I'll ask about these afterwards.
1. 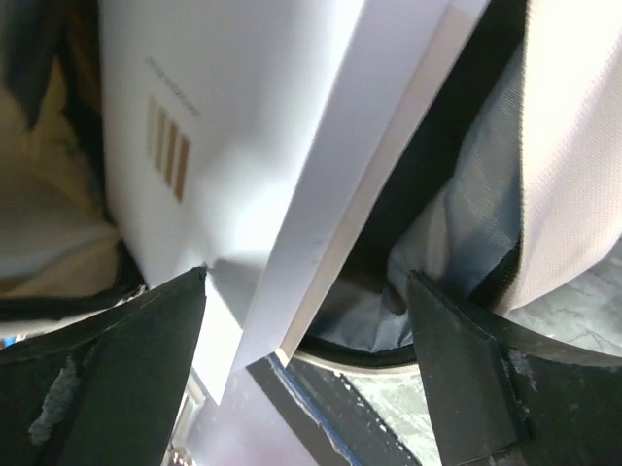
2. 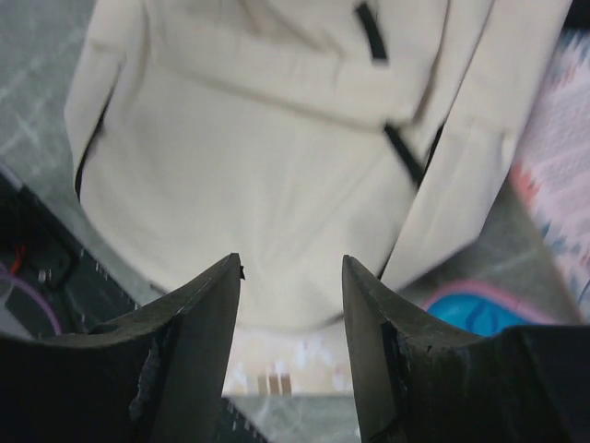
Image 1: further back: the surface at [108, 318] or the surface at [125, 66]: The surface at [125, 66]
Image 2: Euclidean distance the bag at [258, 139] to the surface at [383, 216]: 11.1 centimeters
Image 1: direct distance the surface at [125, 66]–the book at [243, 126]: 9.7 centimeters
